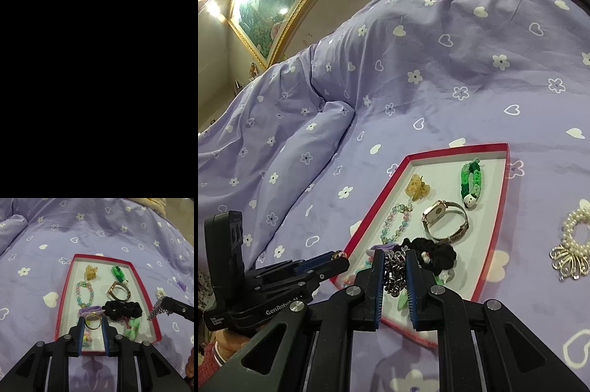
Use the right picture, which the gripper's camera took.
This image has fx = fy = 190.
> In three-dimensional space, how far apart are the folded duvet ridge @ column 274, row 157 and pixel column 286, row 165? Use a full sentence.
Going straight from the folded duvet ridge @ column 274, row 157 to pixel column 286, row 165 covers 6.6 inches.
> Tell me the distance from the viewpoint to the red-rimmed tray @ column 502, row 187. Use a full sentence.
The depth of the red-rimmed tray @ column 502, row 187 is 8.2 inches.
> Tell me how far into the scene the folded duvet ridge @ column 274, row 157 sits, measured from the camera. Use a full sentence.
From the viewpoint of this photo, the folded duvet ridge @ column 274, row 157 is 26.3 inches away.
> Can you measure the red-rimmed tray @ column 502, row 187 to pixel column 476, row 225? Use a full sentence.
From the red-rimmed tray @ column 502, row 187 to pixel column 476, row 225 it is 2.3 inches.
> From this vantage point, how far off is pixel column 250, row 190? Use a full sentence.
The z-distance from the camera to pixel column 250, row 190 is 22.7 inches.
> What's the distance to pixel column 284, row 99 from the camera position? Use a full sentence.
Pixel column 284, row 99 sits 27.7 inches from the camera.
> Does pixel column 359, row 174 sit beyond the 40 inches mark from the camera? Return a boolean.
false
